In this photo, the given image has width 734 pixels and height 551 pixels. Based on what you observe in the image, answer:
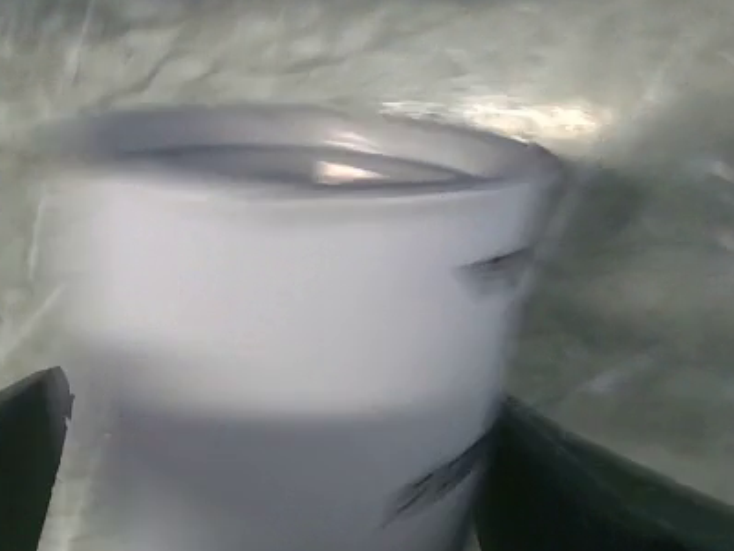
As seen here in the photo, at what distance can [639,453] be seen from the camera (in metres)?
0.18

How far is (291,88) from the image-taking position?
7.98 inches

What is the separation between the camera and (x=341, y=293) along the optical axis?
0.360 feet

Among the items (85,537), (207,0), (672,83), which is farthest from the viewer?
(85,537)

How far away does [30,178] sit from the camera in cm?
23.7

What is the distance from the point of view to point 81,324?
23.8 centimetres

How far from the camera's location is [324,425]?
0.11 meters

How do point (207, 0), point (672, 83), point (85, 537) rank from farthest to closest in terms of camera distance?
1. point (85, 537)
2. point (207, 0)
3. point (672, 83)

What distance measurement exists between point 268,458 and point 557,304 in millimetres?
101

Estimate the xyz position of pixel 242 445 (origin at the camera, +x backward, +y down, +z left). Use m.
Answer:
(-0.112, 0.027, 0.020)

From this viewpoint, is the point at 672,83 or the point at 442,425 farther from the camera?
the point at 672,83

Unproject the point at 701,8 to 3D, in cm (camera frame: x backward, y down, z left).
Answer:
(-16.9, -5.9, -7.4)

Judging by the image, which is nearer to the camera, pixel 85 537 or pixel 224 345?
pixel 224 345

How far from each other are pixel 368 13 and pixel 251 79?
0.04 meters

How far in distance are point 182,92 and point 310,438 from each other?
13.8 centimetres

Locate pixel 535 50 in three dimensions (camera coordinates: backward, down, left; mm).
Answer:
(-181, -55, -41)

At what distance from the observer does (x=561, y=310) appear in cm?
18.7

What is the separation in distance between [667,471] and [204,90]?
16.3 cm

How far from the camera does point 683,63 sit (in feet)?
0.56

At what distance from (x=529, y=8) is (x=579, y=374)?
9.1cm

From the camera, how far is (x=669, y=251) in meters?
0.18

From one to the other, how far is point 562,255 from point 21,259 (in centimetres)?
18.0
